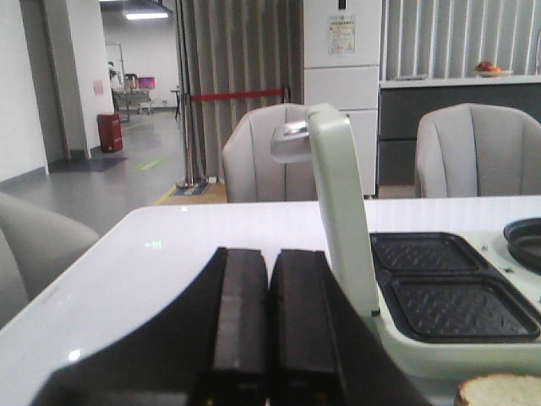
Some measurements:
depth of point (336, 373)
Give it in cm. 7.0
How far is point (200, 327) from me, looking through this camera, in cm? 8.0
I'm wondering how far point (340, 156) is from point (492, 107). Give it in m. 1.308
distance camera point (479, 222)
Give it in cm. 78.7
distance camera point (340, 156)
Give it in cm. 32.1
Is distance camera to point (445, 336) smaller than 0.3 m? No
